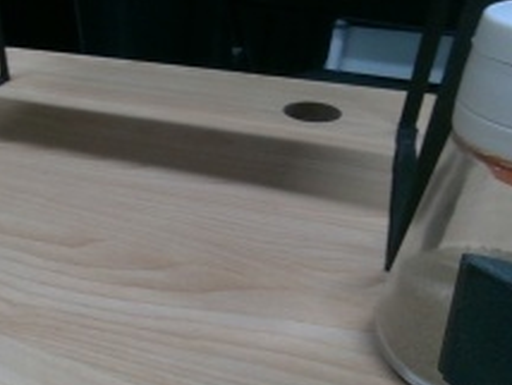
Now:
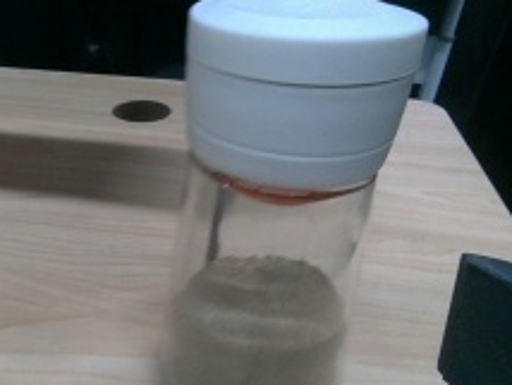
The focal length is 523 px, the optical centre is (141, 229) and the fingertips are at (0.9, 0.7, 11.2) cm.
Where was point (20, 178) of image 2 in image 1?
[204, 164]
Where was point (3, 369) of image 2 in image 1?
[219, 324]
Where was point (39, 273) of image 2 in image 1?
[237, 248]
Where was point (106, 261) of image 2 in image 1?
[296, 243]
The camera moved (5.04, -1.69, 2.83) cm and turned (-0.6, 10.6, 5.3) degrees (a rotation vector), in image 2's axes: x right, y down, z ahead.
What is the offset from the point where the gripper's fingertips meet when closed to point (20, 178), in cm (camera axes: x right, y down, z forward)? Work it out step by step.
Match in image 1: (204, 164)
Lens distortion: small
With the camera's turn undone = (204, 164) rotated by (0.6, -10.6, -5.3) degrees = (101, 158)
Disparity in x = 101 - 20 = 81 px
Pixels from centre = 101 - 141 = -40 px
Depth = (focal length · move right - pixels from centre · move ahead) / disparity = (523 · 5.04 - (-40) · 2.83) / 81 = (2635.92 - (-113.2)) / 81 = 2749.12 / 81 = 33.9 cm
Right of the camera = (x - centre x) · depth / focal length = (20 - 141) · 33.9 / 523 = -7.8 cm
Down from the camera = (y - centre y) · depth / focal length = (178 - 229) · 33.9 / 523 = -3.3 cm
Offset = (right, down, depth) - fingertips = (-7.8, -3.3, 33.9) - (0.9, 0.7, 11.2) = (-8.7, -4.0, 22.7) cm
If I closed now, would that point be between the fingertips? no
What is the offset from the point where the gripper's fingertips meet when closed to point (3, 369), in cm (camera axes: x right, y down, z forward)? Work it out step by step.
Match in image 1: (219, 324)
Lens distortion: small
With the camera's turn undone = (219, 324) rotated by (0.6, -10.6, -5.3) degrees = (130, 314)
Disparity in x = 130 - 3 = 127 px
Pixels from centre = 130 - 141 = -11 px
Depth = (focal length · move right - pixels from centre · move ahead) / disparity = (523 · 5.04 - (-11) · 2.83) / 127 = (2635.92 - (-31.13)) / 127 = 2667.05 / 127 = 21.0 cm
Right of the camera = (x - centre x) · depth / focal length = (3 - 141) · 21.0 / 523 = -5.5 cm
Down from the camera = (y - centre y) · depth / focal length = (369 - 229) · 21.0 / 523 = 5.6 cm
Offset = (right, down, depth) - fingertips = (-5.5, 5.6, 21.0) - (0.9, 0.7, 11.2) = (-6.4, 4.9, 9.8) cm
If I closed now, would that point be between the fingertips? no
